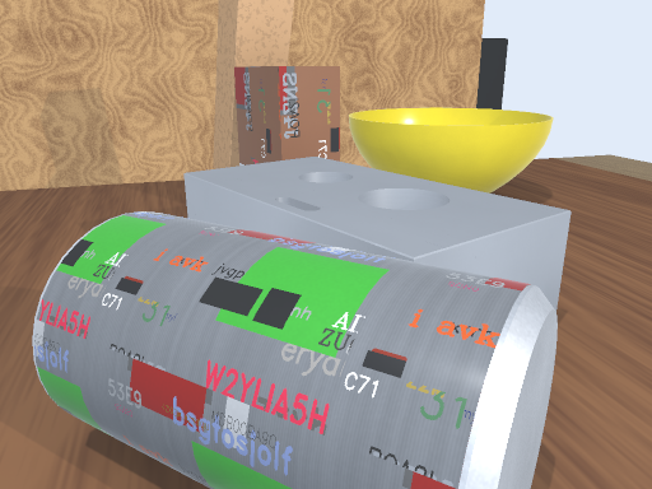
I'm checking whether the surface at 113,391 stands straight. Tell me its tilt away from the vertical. 6°
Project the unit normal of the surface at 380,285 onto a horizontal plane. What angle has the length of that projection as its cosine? 77°
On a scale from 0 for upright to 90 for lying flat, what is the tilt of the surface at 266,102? 0°
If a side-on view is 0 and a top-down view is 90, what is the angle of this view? 19°
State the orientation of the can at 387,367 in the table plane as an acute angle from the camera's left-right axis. 32°
